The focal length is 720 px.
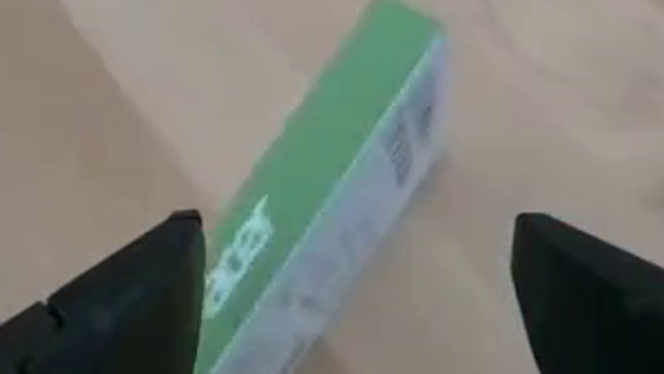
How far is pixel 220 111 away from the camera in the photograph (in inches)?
9.05

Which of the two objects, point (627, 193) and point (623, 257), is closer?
point (623, 257)

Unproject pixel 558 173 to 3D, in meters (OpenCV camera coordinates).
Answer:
(0.065, -0.004, 0.212)

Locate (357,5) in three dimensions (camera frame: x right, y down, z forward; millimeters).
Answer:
(8, -60, 232)

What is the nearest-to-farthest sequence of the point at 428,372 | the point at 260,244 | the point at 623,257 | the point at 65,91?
the point at 623,257
the point at 260,244
the point at 428,372
the point at 65,91

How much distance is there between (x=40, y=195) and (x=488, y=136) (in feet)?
0.471

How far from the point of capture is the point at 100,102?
0.773 ft

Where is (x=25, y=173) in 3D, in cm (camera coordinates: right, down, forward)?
(-10.2, -0.4, 23.3)

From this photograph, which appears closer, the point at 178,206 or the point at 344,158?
the point at 344,158

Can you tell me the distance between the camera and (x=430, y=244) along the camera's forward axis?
0.696 ft

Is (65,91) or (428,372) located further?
(65,91)

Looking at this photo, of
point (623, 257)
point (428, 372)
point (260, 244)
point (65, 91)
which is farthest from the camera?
point (65, 91)

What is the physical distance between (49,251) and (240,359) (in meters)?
0.108

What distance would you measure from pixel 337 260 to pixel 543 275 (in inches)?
3.11

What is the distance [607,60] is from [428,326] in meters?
0.096

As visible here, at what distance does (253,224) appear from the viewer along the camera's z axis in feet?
0.443

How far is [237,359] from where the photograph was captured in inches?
5.65

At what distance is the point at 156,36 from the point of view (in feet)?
0.784

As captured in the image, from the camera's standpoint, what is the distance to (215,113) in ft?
0.754

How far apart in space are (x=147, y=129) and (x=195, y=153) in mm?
19

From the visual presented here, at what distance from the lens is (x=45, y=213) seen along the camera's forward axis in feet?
0.751

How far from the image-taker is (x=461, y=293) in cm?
20.8

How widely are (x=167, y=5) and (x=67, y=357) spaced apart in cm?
19.7
